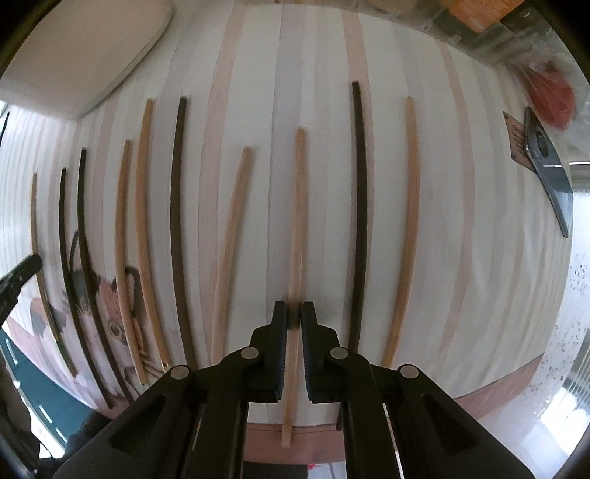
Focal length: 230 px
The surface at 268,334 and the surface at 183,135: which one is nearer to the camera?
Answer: surface at 268,334
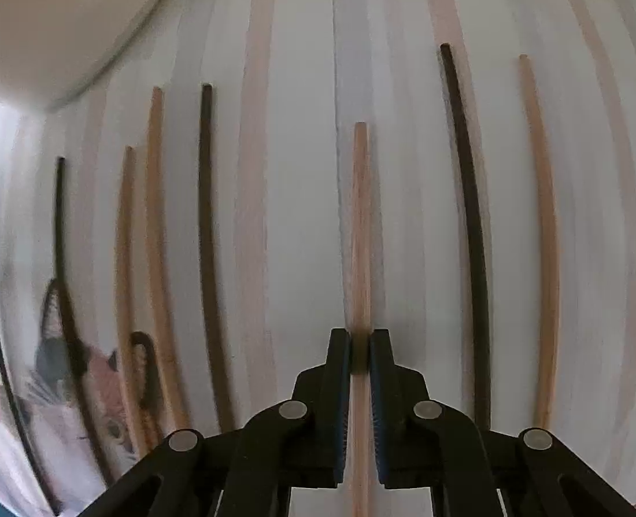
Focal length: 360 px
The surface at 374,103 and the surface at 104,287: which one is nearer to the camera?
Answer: surface at 374,103
